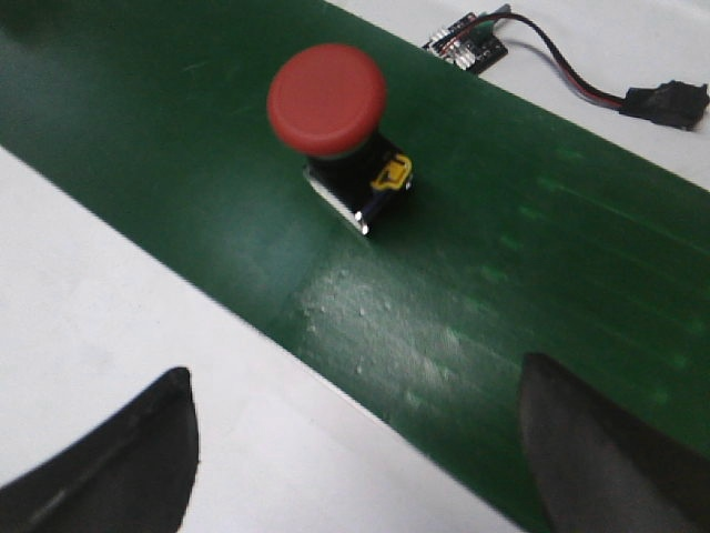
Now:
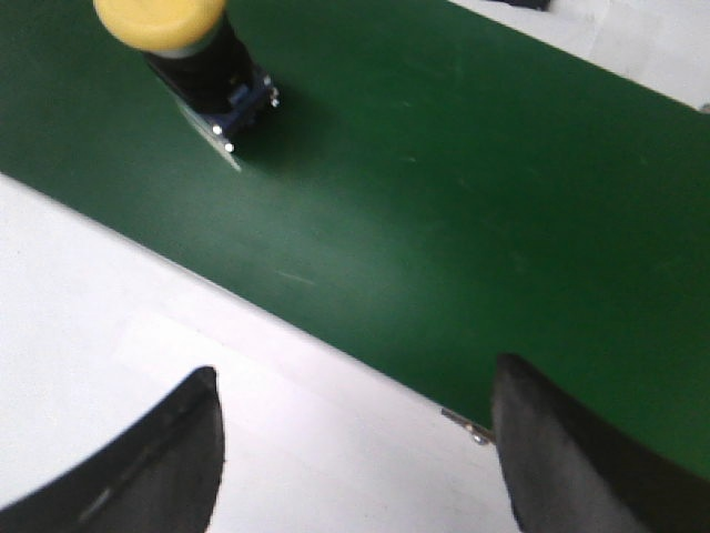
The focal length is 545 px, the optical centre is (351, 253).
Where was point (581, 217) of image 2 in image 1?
out of view
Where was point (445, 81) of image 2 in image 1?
[586, 215]
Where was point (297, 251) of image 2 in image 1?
[425, 372]
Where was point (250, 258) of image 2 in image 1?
[378, 373]
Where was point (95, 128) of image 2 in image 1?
[248, 233]
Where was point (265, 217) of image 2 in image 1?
[396, 333]
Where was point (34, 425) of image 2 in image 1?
hidden
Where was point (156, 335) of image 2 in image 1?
[272, 419]
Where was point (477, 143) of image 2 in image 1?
[618, 282]
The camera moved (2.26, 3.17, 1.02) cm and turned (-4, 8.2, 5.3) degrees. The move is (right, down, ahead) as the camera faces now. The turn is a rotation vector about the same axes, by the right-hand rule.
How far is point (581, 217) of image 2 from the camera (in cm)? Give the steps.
Same point in image 1: out of view, so can't triangulate
Depth by eye ~ 21.5 cm
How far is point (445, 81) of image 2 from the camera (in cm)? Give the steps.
Same point in image 1: (586, 215)
Lens distortion: small
With the camera's turn undone = (586, 215) rotated by (4, -8.2, -5.3) degrees = (494, 162)
Shift in y = 162 - 81 = 81 px
Pixels from centre = 162 - 253 = -91 px
Depth = (focal length * move down - pixels from centre * move ahead) / shift = (545 * 3.17 - (-91) * 1.02) / 81 = (1727.65 - (-92.82)) / 81 = 1820.47 / 81 = 22.5 cm
